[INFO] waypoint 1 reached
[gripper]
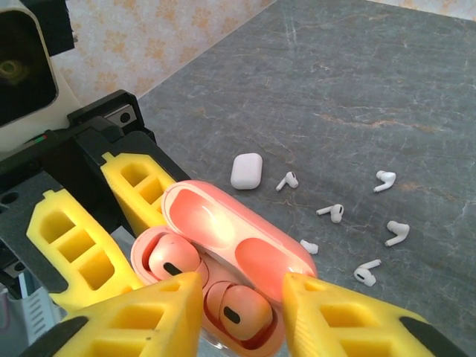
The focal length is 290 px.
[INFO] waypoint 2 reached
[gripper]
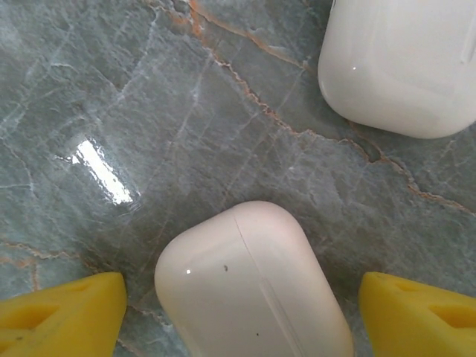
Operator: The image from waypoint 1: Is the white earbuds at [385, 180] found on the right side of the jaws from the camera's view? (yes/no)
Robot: Yes.
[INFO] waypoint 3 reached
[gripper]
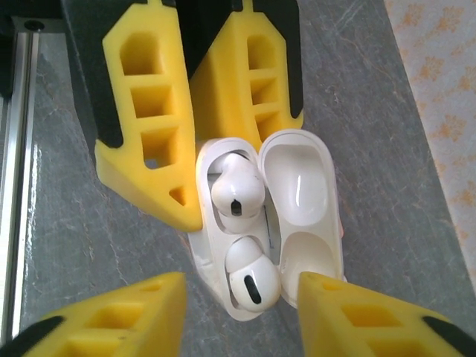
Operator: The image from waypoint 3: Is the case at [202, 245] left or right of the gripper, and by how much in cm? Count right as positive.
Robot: -1.2
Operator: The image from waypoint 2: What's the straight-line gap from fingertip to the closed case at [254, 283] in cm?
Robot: 2.3
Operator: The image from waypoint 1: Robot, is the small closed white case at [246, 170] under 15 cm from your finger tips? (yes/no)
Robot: No.
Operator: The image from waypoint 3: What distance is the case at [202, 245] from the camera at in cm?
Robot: 8.5
